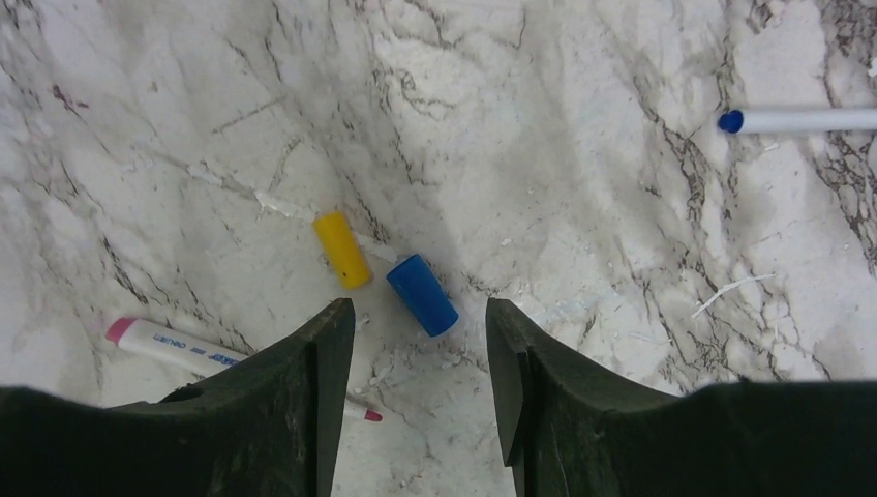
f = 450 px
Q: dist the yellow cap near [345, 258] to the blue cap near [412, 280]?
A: 1.1 inches
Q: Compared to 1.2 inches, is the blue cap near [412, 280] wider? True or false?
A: False
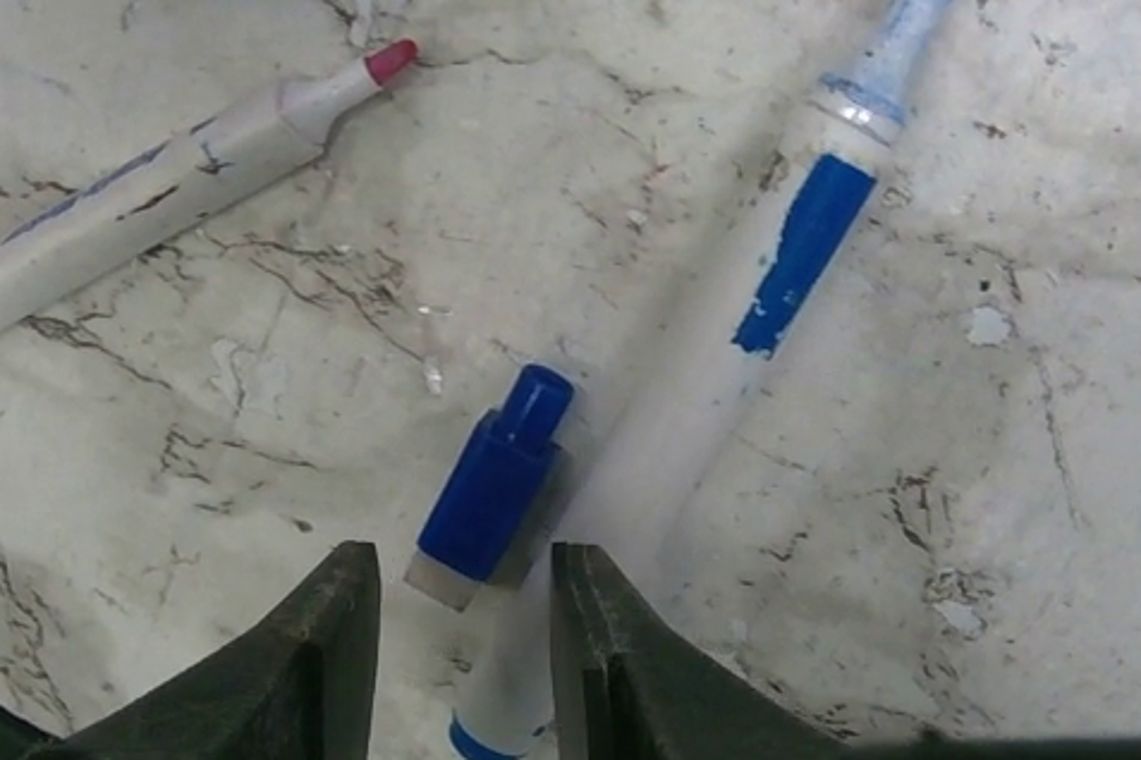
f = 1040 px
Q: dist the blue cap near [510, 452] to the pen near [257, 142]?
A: 2.3 inches
